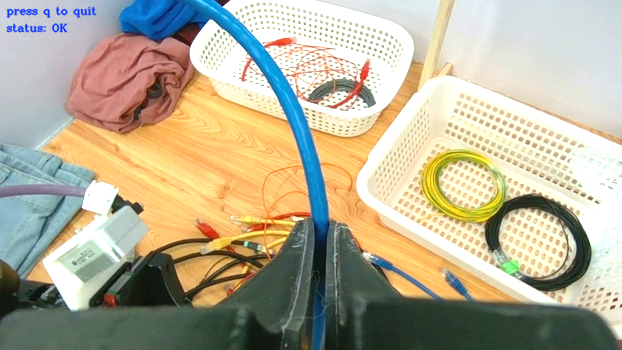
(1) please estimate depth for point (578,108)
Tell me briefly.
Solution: Depth: 69.5 cm.
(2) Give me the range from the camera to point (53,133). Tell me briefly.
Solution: Looks like 75.8 cm.
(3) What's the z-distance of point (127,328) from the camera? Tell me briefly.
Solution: Roughly 3.3 cm from the viewpoint.
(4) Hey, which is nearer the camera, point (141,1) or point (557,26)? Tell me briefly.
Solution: point (557,26)
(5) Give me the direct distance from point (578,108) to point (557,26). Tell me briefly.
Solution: approx 15.7 cm
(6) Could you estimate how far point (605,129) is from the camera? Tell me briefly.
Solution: Close to 69.5 cm.
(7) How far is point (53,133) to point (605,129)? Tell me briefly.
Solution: approx 95.7 cm
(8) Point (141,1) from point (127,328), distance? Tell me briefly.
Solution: Straight line: 86.0 cm.
